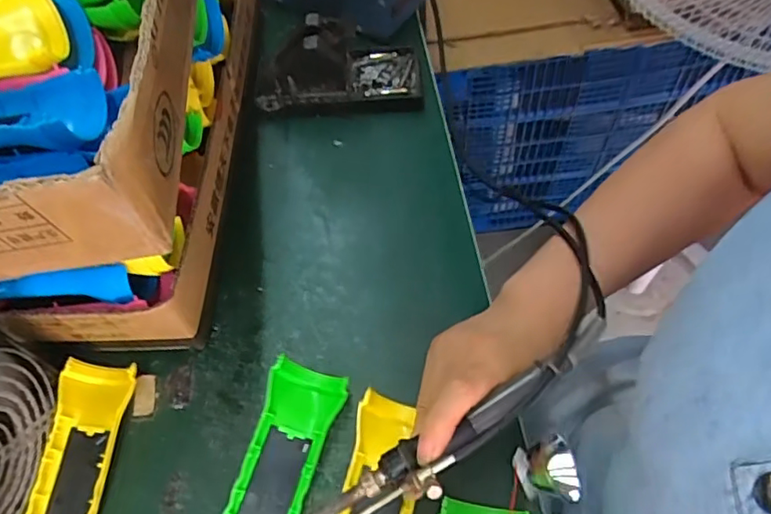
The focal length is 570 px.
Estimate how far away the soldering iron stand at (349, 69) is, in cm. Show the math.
Opposite edges: (257, 81), (421, 74)
True span ≈ 15.4 cm
Span in pixels = √((421 − 257)² + (81 − 74)²) = 164 px
Depth = focal length × true span ÷ span in pixels = 570 × 15.4 ÷ 164 = 53.5 cm
